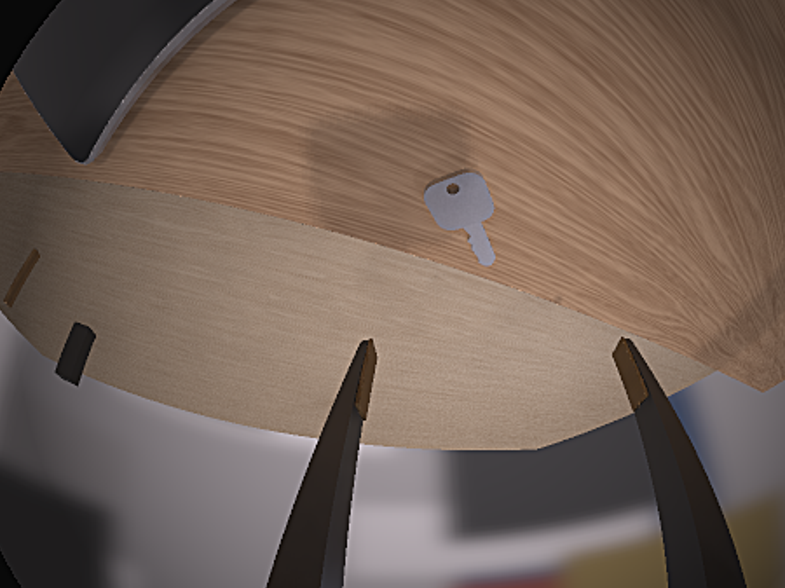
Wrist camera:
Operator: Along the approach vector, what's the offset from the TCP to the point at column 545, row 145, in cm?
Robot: Around 3 centimetres to go.
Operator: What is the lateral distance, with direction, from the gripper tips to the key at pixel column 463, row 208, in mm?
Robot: My estimate is 12 millimetres to the left.
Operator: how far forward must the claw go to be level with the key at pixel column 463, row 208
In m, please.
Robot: The key at pixel column 463, row 208: 0.03 metres.
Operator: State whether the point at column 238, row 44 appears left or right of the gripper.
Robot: Pretty sure it's left.
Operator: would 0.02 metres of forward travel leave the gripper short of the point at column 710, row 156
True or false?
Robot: True
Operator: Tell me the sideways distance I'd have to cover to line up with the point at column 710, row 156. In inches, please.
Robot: Roughly 3 inches to the right for the point at column 710, row 156.
